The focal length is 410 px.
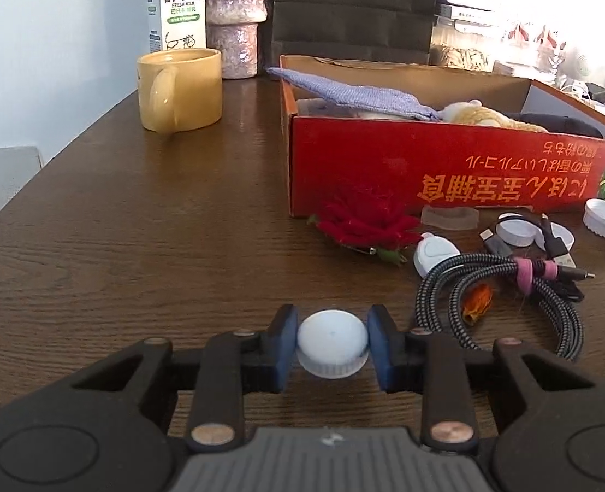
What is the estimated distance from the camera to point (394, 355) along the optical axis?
0.331 ft

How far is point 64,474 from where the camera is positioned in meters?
0.047

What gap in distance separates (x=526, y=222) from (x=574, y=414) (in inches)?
9.12

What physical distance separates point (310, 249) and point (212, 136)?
208mm

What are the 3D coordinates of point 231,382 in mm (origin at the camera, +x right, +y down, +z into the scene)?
(-14, 28, 78)

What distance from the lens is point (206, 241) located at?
0.250 metres

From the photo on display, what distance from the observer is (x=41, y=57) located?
2.169 ft

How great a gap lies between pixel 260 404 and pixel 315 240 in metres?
0.121

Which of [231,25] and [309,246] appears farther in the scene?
[231,25]

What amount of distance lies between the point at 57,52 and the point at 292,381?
2.731 ft

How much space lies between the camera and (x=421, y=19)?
1.788 feet

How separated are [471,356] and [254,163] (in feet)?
0.932

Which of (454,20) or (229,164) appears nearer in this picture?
(229,164)

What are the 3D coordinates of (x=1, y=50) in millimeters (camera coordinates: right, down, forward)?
(-680, -408, 639)

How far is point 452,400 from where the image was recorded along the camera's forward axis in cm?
7.0

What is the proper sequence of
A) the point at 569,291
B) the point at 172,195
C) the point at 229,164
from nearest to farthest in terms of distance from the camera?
the point at 569,291
the point at 172,195
the point at 229,164

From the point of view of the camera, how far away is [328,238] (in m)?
0.257

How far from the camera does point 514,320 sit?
0.195 metres

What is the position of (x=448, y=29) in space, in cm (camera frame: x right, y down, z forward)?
(22.8, -34.1, 54.9)

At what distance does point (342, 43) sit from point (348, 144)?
16.63 inches

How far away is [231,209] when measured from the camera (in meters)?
0.283

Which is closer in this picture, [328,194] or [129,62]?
[328,194]

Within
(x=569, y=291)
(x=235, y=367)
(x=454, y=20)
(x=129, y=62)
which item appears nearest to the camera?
(x=235, y=367)
